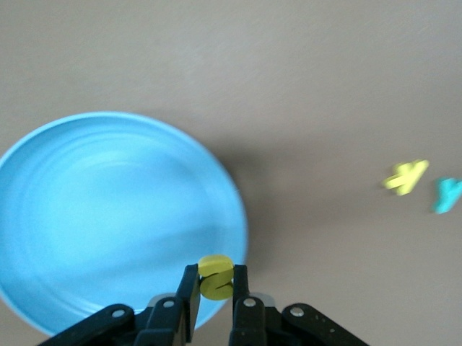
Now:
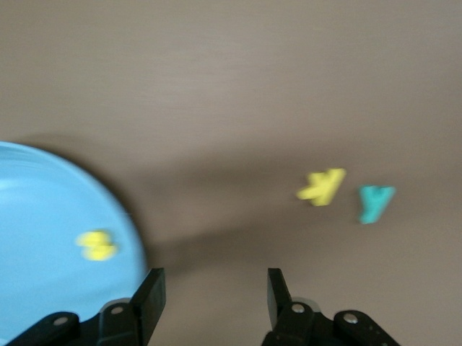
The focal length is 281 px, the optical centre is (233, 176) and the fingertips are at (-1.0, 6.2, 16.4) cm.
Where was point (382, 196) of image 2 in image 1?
[457, 189]
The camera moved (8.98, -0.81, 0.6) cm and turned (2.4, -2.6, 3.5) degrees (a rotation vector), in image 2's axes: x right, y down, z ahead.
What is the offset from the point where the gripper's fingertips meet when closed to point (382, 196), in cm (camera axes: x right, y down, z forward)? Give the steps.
Match in image 1: (457, 189)
Lens distortion: small
Corrected for the turn = (457, 189) rotated by (-2.4, 2.6, -3.5) degrees = (480, 187)
Disparity in x = 480 - 382 = 98 px
Pixels from centre = 480 - 233 = 247 px
Depth = (focal length × move right - pixels from centre × move ahead) / disparity = (281 × 8.98 - 247 × 0.6) / 98 = (2523.38 - 148.2) / 98 = 2375.18 / 98 = 24.2 cm
Right of the camera = (x - centre x) × depth / focal length = (382 - 233) × 24.2 / 281 = 12.8 cm
Down from the camera = (y - centre y) × depth / focal length = (196 - 176) × 24.2 / 281 = 1.7 cm
Offset = (right, down, depth) - fingertips = (12.8, 1.7, 24.2) - (-1.0, 6.2, 16.4) = (13.8, -4.5, 7.8) cm
Would the fingertips close on that exact spot? no
